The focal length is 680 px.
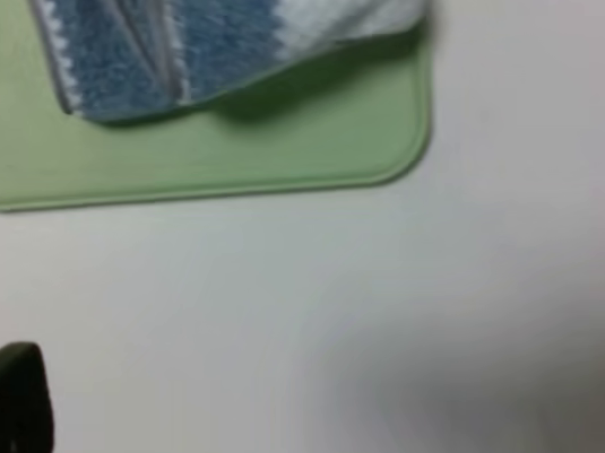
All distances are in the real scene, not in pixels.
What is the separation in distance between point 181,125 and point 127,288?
0.306 feet

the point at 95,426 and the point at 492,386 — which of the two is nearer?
the point at 95,426

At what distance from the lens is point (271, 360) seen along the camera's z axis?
0.38 meters

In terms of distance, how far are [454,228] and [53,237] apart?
0.22 meters

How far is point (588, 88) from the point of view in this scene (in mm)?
375

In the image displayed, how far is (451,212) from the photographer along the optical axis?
37.9 centimetres

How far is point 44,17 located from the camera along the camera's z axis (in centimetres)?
33.4

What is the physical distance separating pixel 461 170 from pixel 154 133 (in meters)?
0.17

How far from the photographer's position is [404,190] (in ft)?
1.24

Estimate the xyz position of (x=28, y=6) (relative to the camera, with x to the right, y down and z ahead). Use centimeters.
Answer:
(-13.4, -10.8, 34.0)

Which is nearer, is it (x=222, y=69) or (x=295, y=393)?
(x=222, y=69)

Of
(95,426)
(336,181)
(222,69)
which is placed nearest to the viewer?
(95,426)

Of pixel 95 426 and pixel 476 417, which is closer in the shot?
pixel 95 426

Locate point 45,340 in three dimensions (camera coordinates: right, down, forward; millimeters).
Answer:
(-139, 62, 376)

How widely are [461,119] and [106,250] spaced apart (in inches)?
8.10

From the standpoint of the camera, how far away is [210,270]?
37.7cm

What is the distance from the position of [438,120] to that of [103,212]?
0.19 meters

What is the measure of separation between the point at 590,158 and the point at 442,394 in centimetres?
15.4

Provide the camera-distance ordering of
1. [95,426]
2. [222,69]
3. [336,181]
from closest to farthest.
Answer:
[95,426]
[222,69]
[336,181]

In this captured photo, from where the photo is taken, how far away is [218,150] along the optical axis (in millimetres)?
369

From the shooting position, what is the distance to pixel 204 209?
0.37m

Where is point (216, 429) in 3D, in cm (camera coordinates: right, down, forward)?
(-4.7, 11.2, 38.2)

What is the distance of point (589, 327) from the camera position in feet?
1.27
